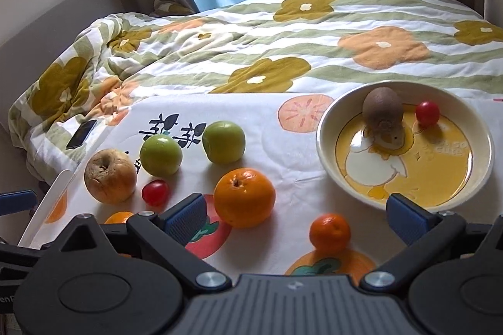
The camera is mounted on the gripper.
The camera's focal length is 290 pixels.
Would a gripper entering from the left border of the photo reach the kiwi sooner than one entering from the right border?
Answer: no
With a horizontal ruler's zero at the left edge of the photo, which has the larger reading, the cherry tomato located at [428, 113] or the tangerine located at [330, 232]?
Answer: the cherry tomato
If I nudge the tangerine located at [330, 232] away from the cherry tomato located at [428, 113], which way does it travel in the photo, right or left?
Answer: left
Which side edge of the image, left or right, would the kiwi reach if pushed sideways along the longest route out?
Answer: left
